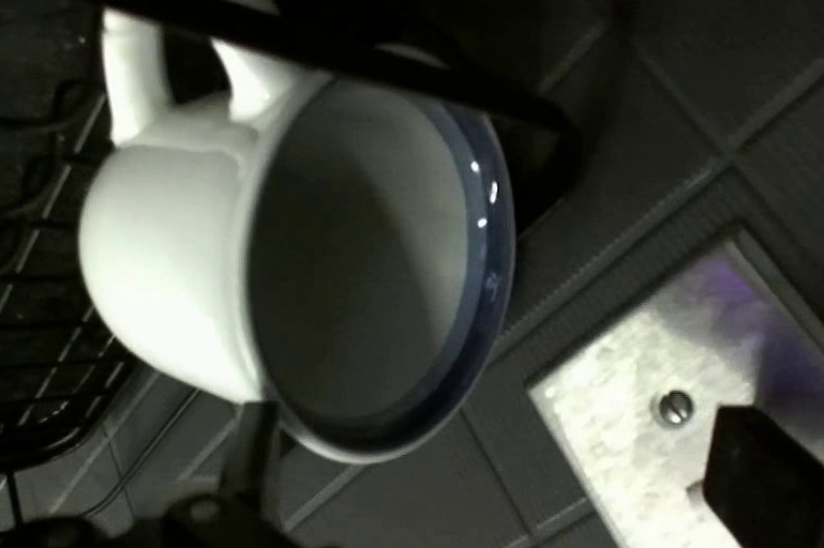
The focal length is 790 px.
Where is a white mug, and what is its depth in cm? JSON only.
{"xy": [298, 245], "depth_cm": 19.7}
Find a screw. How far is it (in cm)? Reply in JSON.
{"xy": [674, 402], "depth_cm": 18.1}
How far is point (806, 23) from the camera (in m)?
0.162
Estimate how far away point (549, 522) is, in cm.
21.1
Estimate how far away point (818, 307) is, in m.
0.162
